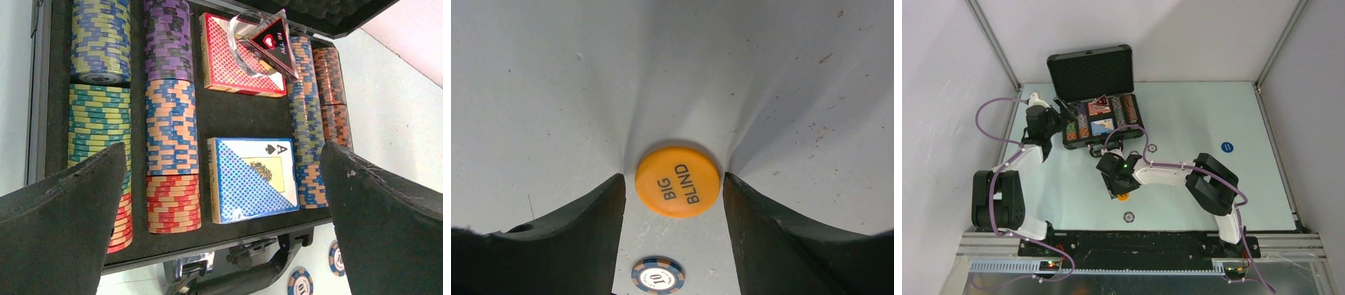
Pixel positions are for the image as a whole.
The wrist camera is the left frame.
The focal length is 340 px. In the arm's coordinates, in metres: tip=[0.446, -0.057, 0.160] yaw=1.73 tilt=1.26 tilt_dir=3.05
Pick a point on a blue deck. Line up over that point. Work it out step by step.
Blue deck: pixel (252, 178)
Going straight down, the gripper lands at: (106, 177)
Offset right in the picture ≈ 0.100 m
Offset up in the picture ≈ 0.000 m
Picture right, in the arm's axes = (cos(yaw), sin(yaw)) = (cos(1.73), sin(1.73)) = (-0.159, 0.987)
Picture up, in the arm's axes = (-sin(yaw), cos(yaw)) = (-0.987, -0.159)
Move = offset right × picture right + offset up × picture up = 0.100 × (-0.159, 0.987) + 0.000 × (-0.987, -0.159) = (-0.016, 0.099) m
New position = tip + move = (0.446, -0.057) + (-0.016, 0.099) = (0.430, 0.042) m
Length of the move = √((-0.016)² + 0.099²) = 0.100 m
Lined up to begin with (within 0.02 m)? 0.100 ≥ 0.02, so no
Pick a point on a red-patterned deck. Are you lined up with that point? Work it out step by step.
Red-patterned deck: pixel (228, 65)
Going straight down, the gripper lands at: (106, 177)
Offset right in the picture ≈ 0.075 m
Offset up in the picture ≈ 0.094 m
Picture right, in the arm's axes = (cos(yaw), sin(yaw)) = (cos(1.73), sin(1.73)) = (-0.159, 0.987)
Picture up, in the arm's axes = (-sin(yaw), cos(yaw)) = (-0.987, -0.159)
Move = offset right × picture right + offset up × picture up = 0.075 × (-0.159, 0.987) + 0.094 × (-0.987, -0.159) = (-0.105, 0.059) m
New position = tip + move = (0.446, -0.057) + (-0.105, 0.059) = (0.341, 0.002) m
Length of the move = √((-0.105)² + 0.059²) = 0.120 m
Lined up (within 0.02 m)? 0.120 ≥ 0.02, so no
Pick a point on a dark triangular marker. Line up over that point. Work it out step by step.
Dark triangular marker: pixel (275, 41)
Going straight down, the gripper lands at: (106, 177)
Offset right in the picture ≈ 0.116 m
Offset up in the picture ≈ 0.123 m
Picture right, in the arm's axes = (cos(yaw), sin(yaw)) = (cos(1.73), sin(1.73)) = (-0.159, 0.987)
Picture up, in the arm's axes = (-sin(yaw), cos(yaw)) = (-0.987, -0.159)
Move = offset right × picture right + offset up × picture up = 0.116 × (-0.159, 0.987) + 0.123 × (-0.987, -0.159) = (-0.140, 0.095) m
New position = tip + move = (0.446, -0.057) + (-0.140, 0.095) = (0.306, 0.038) m
Length of the move = √((-0.140)² + 0.095²) = 0.169 m
Lined up to begin with (within 0.02 m)? 0.169 ≥ 0.02, so no
